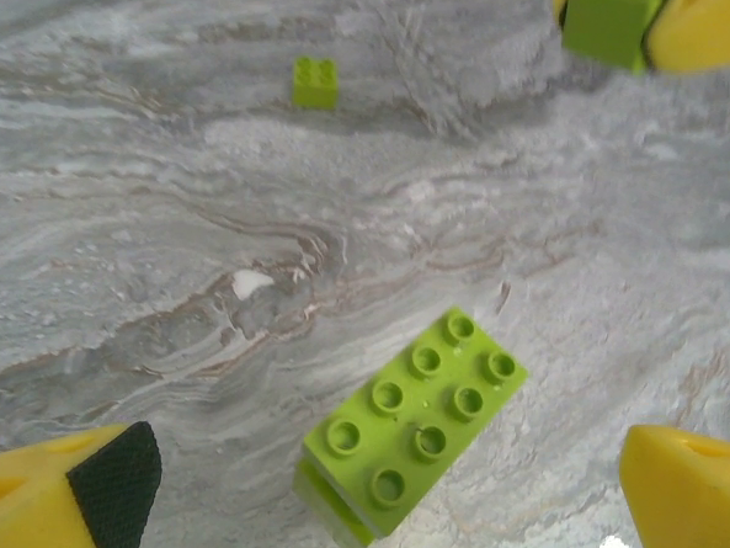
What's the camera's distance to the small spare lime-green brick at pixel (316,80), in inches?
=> Roughly 13.6 in from the viewpoint.
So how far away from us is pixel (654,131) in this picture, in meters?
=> Roughly 0.420 m.
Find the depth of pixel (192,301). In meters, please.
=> Pixel (192,301) sits about 0.255 m away.
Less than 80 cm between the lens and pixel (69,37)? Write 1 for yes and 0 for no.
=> 1
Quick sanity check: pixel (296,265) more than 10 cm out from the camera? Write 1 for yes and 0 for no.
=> 1
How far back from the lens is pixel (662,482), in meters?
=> I'd estimate 0.078 m.
